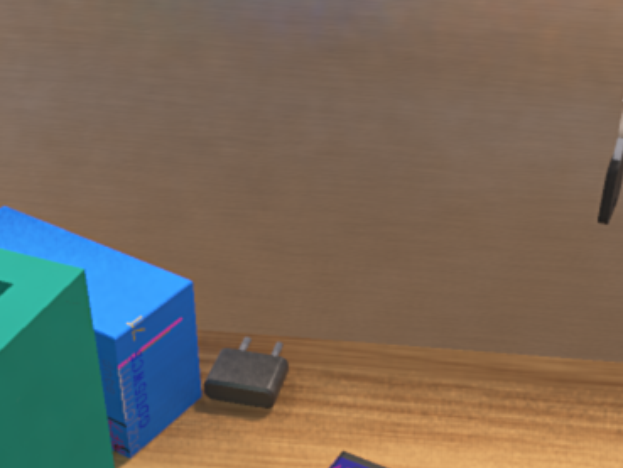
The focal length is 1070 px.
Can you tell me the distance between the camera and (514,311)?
0.98 meters

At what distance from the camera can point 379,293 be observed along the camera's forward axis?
3.253ft

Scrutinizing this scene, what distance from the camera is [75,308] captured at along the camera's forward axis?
0.30 meters

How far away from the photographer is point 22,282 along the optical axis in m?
0.29

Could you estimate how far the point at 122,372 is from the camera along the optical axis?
1.693ft

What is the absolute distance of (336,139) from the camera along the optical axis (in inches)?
35.94

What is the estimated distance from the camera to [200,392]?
22.91 inches

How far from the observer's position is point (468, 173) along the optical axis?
0.91 metres
